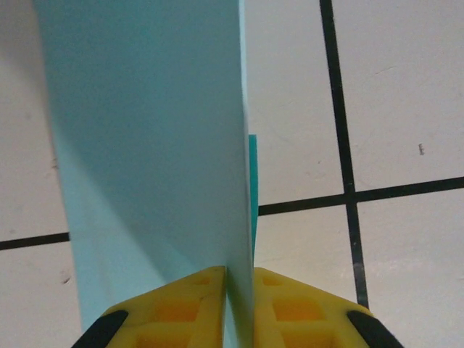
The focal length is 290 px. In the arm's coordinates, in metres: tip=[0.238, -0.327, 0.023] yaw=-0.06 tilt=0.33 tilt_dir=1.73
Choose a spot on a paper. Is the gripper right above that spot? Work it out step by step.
Paper: pixel (145, 145)
Where the gripper would land: (237, 262)
Gap right in the image ~ -0.035 m
Gap up in the image ~ 0.043 m
Image right, in the arm's axes = (cos(yaw), sin(yaw)) = (cos(-0.06), sin(-0.06)) = (0.998, -0.060)
Image up, in the arm's axes = (-sin(yaw), cos(yaw)) = (0.060, 0.998)
Move = gap right * image right + gap up * image up = -0.035 * (0.998, -0.060) + 0.043 * (0.060, 0.998) = (-0.032, 0.045) m
Goal = tip + move = (0.238, -0.327) + (-0.032, 0.045) = (0.206, -0.282) m
Length of the move = sqrt((-0.032)**2 + 0.045**2) = 0.055 m
Lined up (within 0.02 m)? 0.055 >= 0.02, so no
